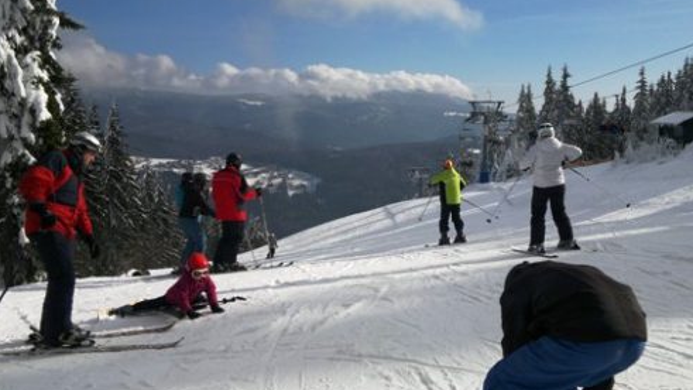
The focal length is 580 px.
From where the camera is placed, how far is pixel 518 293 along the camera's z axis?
118 inches

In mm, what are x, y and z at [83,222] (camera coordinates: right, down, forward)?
(-2643, 277, 5980)

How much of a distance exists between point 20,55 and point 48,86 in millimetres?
1082

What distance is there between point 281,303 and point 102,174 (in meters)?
30.7

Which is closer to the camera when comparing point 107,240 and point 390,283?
point 390,283

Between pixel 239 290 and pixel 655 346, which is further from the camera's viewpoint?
pixel 239 290

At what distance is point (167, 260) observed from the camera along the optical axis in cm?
4787

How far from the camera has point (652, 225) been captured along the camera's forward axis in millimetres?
12925

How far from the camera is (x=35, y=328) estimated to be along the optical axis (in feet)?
21.6

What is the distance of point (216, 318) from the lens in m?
7.06

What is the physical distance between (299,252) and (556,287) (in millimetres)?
18041

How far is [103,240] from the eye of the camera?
3266 centimetres

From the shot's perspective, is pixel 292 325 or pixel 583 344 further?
pixel 292 325

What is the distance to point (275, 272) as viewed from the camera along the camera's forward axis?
35.4 ft

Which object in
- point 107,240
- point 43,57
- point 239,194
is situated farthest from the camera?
point 107,240

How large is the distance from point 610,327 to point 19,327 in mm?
6865

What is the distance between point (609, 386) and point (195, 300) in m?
5.44

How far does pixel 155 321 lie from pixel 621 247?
8.02m

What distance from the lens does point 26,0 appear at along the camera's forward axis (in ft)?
52.6

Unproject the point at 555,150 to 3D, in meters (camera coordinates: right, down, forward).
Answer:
(3.52, -0.75, 9.75)

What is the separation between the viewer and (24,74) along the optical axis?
16185mm

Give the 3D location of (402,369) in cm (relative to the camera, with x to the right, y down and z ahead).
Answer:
(51, 157, 525)

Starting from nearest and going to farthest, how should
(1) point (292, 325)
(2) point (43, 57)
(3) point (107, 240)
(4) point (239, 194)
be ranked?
(1) point (292, 325)
(4) point (239, 194)
(2) point (43, 57)
(3) point (107, 240)
